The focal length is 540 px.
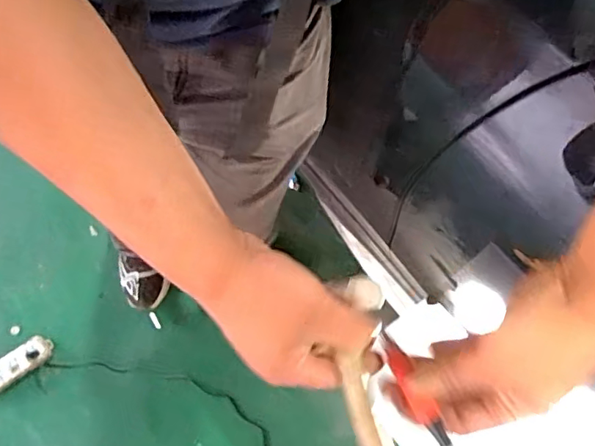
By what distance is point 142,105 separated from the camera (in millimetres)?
320

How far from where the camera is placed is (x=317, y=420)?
47.16 inches

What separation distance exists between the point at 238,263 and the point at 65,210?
108.6 centimetres

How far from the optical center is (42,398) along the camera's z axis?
3.782 ft

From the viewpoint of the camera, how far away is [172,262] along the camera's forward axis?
329 millimetres

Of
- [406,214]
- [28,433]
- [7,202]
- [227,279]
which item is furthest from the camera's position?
[7,202]

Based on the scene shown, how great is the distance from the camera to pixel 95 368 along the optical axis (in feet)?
3.83

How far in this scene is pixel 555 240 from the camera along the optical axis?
57.4cm

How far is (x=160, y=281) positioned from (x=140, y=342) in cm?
14.6

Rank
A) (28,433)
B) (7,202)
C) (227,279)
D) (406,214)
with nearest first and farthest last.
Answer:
(227,279) < (406,214) < (28,433) < (7,202)

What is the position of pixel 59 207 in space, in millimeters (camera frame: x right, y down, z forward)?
(-568, -37, 1285)

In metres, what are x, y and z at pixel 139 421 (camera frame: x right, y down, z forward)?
(-0.341, 0.429, 1.154)

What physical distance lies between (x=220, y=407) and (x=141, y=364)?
0.650 feet

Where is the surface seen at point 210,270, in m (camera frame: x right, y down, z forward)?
(-0.052, 0.028, 0.324)

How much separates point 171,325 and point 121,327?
0.11 m

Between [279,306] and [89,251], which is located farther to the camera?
[89,251]

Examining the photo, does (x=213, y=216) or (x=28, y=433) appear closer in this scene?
(x=213, y=216)

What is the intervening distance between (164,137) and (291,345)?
14.8 centimetres

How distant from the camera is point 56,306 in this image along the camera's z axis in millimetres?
1222

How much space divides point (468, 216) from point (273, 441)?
0.77 m

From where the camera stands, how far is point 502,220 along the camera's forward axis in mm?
601

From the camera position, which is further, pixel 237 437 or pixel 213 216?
pixel 237 437

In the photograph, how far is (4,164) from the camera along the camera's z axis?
127.7 cm
